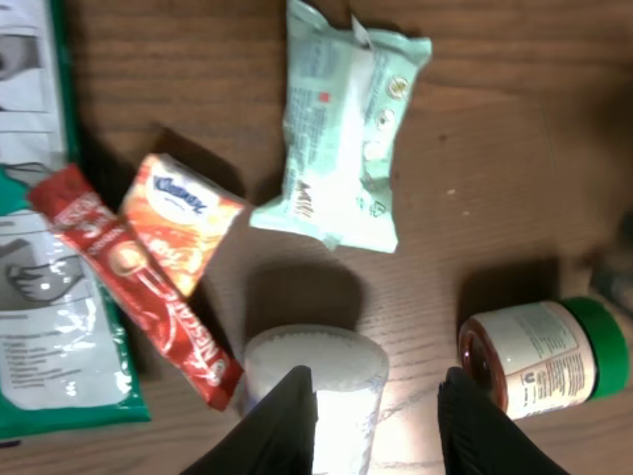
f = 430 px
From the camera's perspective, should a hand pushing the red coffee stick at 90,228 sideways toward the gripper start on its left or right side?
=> Left.
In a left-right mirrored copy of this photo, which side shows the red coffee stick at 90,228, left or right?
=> Right.
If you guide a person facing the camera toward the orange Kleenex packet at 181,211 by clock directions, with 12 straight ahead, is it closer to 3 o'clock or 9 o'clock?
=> 3 o'clock.
